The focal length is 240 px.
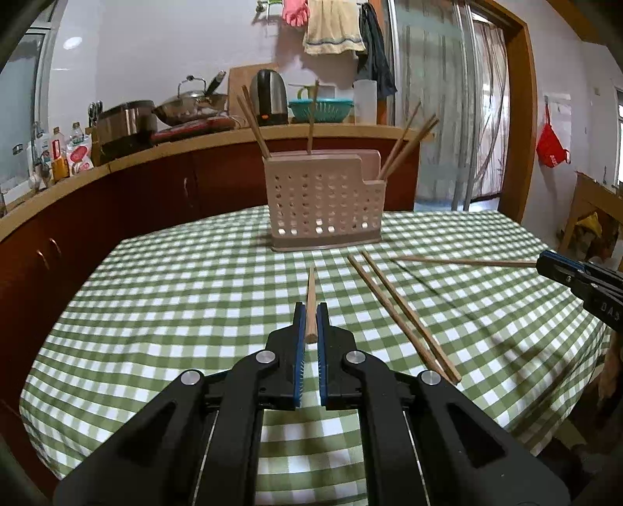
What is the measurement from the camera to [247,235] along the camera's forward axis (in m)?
0.437

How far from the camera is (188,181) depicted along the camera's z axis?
26.71 inches

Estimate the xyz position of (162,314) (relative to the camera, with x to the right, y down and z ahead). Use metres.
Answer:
(-0.187, 0.078, 0.254)

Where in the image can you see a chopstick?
(311, 296)

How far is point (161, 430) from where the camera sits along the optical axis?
0.042 m

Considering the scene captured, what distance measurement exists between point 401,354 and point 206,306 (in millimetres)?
229

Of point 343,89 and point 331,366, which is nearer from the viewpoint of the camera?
point 331,366

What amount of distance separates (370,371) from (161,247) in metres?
0.468

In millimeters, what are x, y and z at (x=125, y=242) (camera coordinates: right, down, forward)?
(-436, -24, 440)

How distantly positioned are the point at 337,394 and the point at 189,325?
0.771 ft

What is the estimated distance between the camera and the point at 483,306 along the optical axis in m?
0.248

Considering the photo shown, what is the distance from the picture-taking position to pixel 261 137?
0.939 ft

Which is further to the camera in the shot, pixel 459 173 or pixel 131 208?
pixel 459 173

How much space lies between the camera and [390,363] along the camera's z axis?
198 mm

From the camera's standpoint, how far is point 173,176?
0.661 m

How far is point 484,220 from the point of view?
0.489 metres

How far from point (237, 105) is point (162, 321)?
1.137 m

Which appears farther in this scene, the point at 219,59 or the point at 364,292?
the point at 219,59
